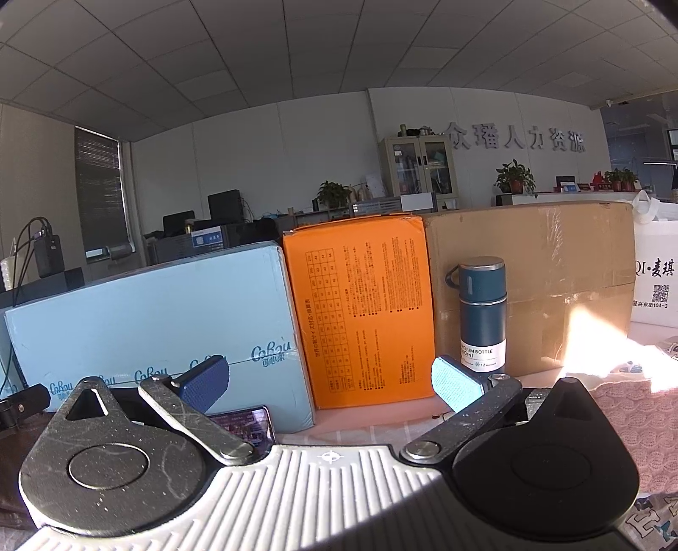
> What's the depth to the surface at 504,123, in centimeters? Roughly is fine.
Roughly 366 cm.
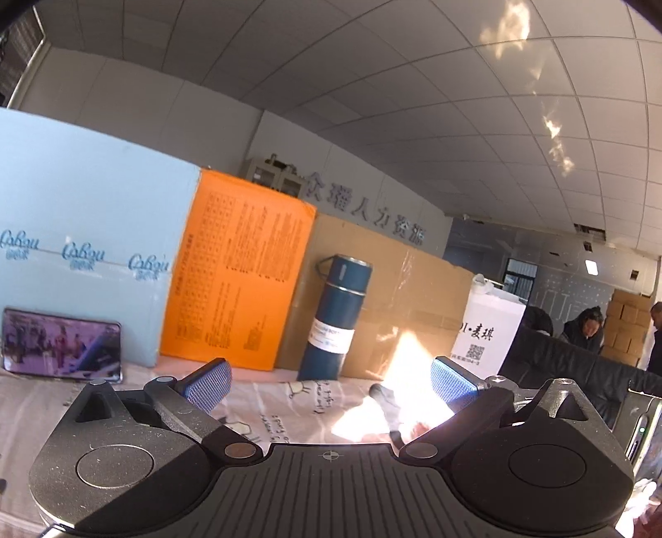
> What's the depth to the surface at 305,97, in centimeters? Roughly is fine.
Roughly 313 cm.
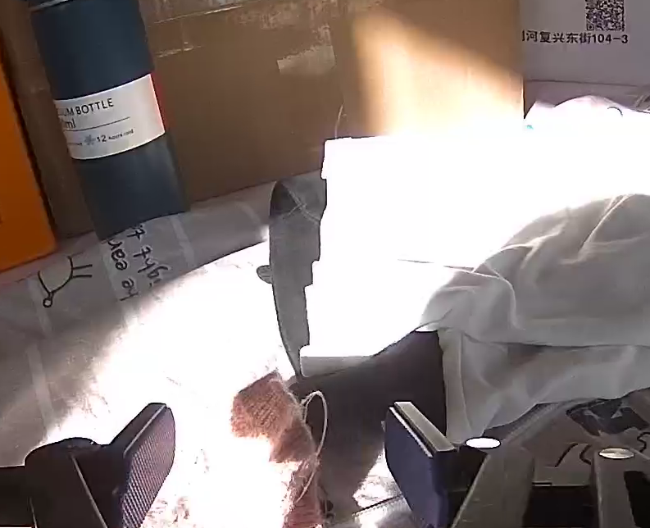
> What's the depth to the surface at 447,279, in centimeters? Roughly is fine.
Roughly 25 cm.
